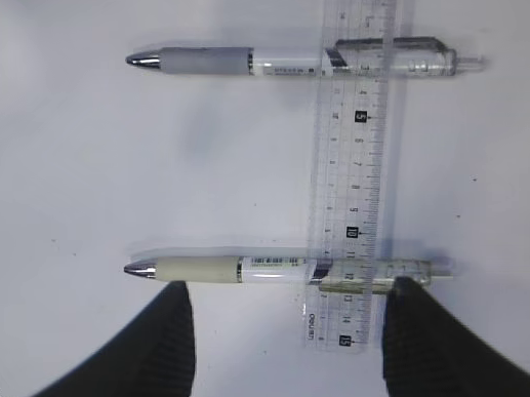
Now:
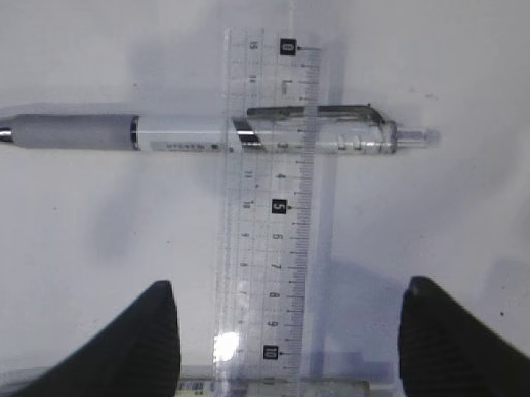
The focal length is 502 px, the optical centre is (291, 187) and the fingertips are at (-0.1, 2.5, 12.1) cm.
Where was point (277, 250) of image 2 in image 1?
[358, 151]
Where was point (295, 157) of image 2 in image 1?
[375, 77]
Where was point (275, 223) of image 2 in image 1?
[357, 129]
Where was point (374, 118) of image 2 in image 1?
[438, 47]
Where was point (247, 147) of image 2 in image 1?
[337, 70]
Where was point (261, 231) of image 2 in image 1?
[346, 136]
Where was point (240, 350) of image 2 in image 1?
[328, 230]
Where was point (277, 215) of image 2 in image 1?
[359, 124]
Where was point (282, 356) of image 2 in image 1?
[361, 235]
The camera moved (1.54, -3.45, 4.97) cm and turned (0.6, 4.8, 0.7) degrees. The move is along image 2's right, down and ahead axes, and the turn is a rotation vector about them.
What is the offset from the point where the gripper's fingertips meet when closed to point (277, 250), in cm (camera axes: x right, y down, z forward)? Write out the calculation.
In image 1: (358, 151)
Lens distortion: small
With the camera's turn undone = (358, 151) rotated by (-0.6, -4.8, -0.7) degrees = (315, 156)
Disparity in y = 156 - 250 = -94 px
Pixels from centre = 156 - 187 = -31 px
Depth = (focal length · move down - pixels from centre · move ahead) / disparity = (502 · (-3.45) - (-31) · 4.97) / (-94) = (-1731.9 - (-154.07)) / (-94) = -1577.83 / (-94) = 16.8 cm
Right of the camera = (x - centre x) · depth / focal length = (277 - 291) · 16.8 / 502 = -0.5 cm
Down from the camera = (y - centre y) · depth / focal length = (250 - 187) · 16.8 / 502 = 2.1 cm
From the fingertips = (right, down, depth) - fingertips = (-0.5, 2.1, 16.8) - (-0.1, 2.5, 12.1) = (-0.4, -0.4, 4.7) cm
Between the fingers? no
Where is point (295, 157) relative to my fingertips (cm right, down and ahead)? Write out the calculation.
In image 1: (375, 77)
Lens distortion: small
With the camera's turn undone = (375, 77) rotated by (-0.6, -4.8, -0.7) degrees = (331, 83)
Disparity in y = 83 - 157 = -74 px
Pixels from centre = 83 - 187 = -104 px
Depth = (focal length · move down - pixels from centre · move ahead) / disparity = (502 · (-3.45) - (-104) · 4.97) / (-74) = (-1731.9 - (-516.88)) / (-74) = -1215.02 / (-74) = 16.4 cm
Right of the camera = (x - centre x) · depth / focal length = (295 - 291) · 16.4 / 502 = 0.1 cm
Down from the camera = (y - centre y) · depth / focal length = (157 - 187) · 16.4 / 502 = -1.0 cm
From the fingertips = (right, down, depth) - fingertips = (0.1, -1.0, 16.4) - (-0.1, 2.5, 12.1) = (0.2, -3.5, 4.3) cm
Between the fingers? no
